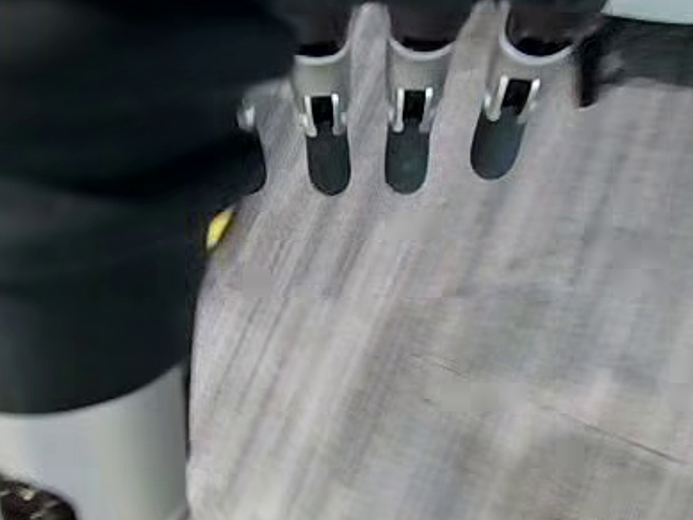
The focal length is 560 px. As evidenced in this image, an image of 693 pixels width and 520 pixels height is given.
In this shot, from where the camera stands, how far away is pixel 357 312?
29.59 inches

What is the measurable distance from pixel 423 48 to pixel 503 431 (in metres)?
0.574

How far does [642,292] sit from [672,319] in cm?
4.0

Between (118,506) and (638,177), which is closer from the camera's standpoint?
(118,506)

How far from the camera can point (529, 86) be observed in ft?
0.525

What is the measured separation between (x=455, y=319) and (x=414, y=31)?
0.588m

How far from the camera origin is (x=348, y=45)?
0.153 m

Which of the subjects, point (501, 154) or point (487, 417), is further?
point (487, 417)

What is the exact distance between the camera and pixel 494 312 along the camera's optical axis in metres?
0.692

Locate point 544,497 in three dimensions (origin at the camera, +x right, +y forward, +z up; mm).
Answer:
(212, 609, -256)

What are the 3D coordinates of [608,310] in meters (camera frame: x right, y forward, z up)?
(0.291, 0.653, -0.058)

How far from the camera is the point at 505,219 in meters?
0.726

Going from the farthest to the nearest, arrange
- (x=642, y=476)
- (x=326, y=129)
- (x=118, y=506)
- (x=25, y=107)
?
(x=642, y=476), (x=326, y=129), (x=118, y=506), (x=25, y=107)

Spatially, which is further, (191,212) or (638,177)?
(638,177)

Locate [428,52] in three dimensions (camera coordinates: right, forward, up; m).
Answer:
(0.021, 0.154, 0.054)

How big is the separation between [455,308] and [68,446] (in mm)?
676

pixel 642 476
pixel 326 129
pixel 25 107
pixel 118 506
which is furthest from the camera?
pixel 642 476

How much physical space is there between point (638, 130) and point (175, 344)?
0.761 m

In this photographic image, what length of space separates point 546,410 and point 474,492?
122 millimetres

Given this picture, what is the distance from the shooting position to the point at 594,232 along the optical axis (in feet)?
2.249

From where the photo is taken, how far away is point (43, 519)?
5.9cm

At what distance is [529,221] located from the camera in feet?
2.346

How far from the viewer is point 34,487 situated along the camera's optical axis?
57 millimetres
